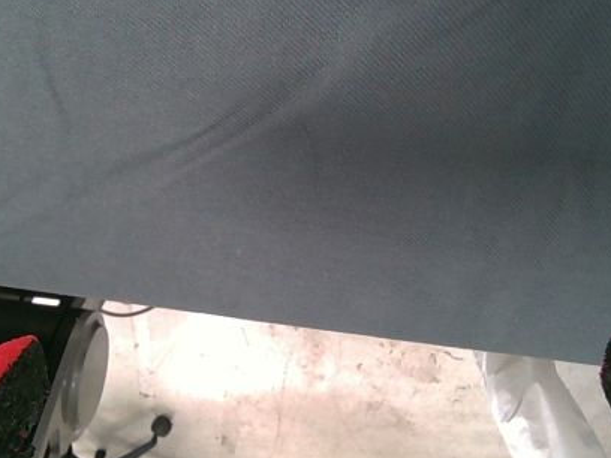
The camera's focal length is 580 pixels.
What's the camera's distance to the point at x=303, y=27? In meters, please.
Seen from the camera, the point at x=303, y=27 lies at a depth of 0.153 meters.
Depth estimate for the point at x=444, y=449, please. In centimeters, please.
From the lens, the point at x=444, y=449 is about 211.8 centimeters away.
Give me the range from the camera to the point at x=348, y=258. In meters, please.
The distance between the lens and the point at x=348, y=258 is 0.207 meters.
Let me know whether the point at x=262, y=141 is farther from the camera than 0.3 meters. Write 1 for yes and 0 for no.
0
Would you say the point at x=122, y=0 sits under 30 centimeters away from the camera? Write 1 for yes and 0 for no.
1
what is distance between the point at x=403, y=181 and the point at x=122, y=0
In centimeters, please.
The segment joining the point at x=403, y=181 and the point at x=122, y=0 has a length of 9.8 centimeters.
